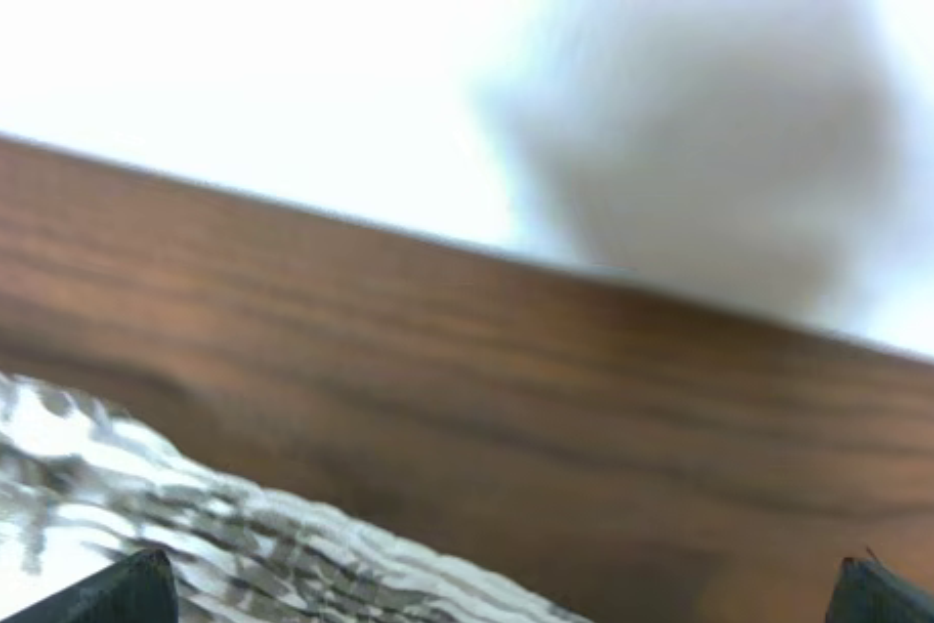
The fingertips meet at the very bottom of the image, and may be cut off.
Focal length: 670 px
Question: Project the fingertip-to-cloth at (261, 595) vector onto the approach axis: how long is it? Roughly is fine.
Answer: Close to 3 cm.

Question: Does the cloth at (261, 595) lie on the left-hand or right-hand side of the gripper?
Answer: For the cloth at (261, 595), it's left.

